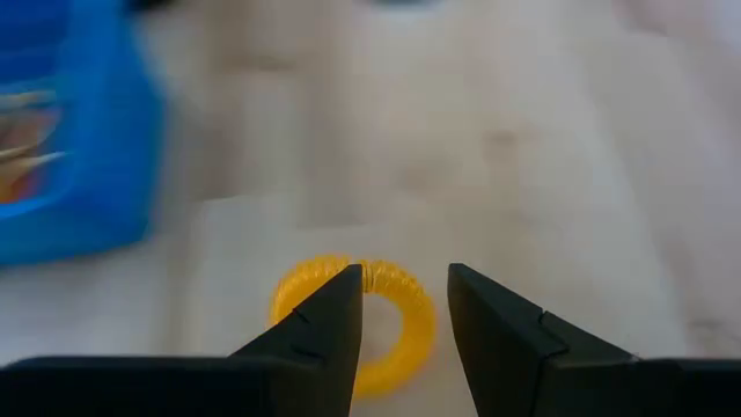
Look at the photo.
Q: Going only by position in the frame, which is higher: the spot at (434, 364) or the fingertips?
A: The fingertips are higher in the frame.
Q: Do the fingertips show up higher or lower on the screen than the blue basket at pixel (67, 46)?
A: The fingertips are lower in the picture.
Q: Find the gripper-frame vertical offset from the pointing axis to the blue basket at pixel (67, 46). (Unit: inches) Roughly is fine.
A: Go 3 in up.
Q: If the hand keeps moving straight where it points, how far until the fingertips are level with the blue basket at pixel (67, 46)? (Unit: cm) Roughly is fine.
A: That'd be 9 cm.
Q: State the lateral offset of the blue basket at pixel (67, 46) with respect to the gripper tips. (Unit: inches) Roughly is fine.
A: Around 6 in left.
